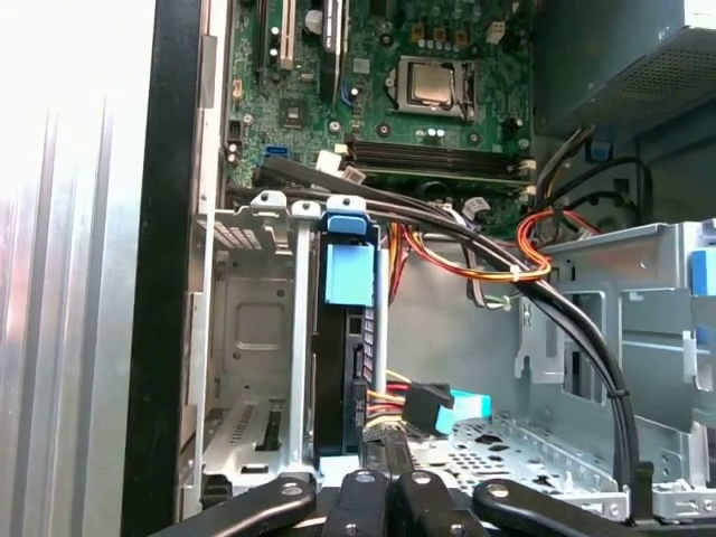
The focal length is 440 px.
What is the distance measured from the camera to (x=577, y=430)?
297mm

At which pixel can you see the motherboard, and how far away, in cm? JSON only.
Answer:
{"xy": [425, 101], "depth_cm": 35.0}

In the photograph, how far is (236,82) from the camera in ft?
1.09

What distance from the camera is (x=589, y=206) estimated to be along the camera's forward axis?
1.251ft

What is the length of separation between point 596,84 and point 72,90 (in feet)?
1.26

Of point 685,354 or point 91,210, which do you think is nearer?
point 685,354

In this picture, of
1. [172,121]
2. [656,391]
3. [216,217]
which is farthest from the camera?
[656,391]

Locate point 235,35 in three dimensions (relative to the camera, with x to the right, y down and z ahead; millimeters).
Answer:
(-95, -185, 339)

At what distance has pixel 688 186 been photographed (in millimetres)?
337

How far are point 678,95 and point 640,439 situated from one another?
0.771 feet

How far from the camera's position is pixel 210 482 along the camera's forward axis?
0.17m

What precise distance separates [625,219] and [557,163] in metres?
0.09

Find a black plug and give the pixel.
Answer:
(424, 404)

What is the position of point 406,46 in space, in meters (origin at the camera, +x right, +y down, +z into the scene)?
(0.039, -0.185, 0.356)

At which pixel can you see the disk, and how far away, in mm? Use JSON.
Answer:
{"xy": [345, 337], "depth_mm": 199}

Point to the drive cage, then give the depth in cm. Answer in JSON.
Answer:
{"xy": [252, 324], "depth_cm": 33.9}

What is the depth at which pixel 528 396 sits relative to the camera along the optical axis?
1.174ft

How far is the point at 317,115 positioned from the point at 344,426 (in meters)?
0.24

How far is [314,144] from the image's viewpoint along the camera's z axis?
1.116ft

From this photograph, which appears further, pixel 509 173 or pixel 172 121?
pixel 509 173

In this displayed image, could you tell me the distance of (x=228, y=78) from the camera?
335 mm
